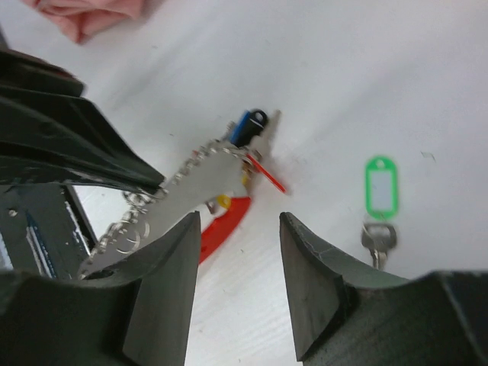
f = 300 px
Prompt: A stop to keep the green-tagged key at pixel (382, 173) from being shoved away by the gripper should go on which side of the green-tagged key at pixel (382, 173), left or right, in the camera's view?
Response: right

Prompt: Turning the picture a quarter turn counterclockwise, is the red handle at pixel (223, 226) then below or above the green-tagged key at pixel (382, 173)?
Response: below

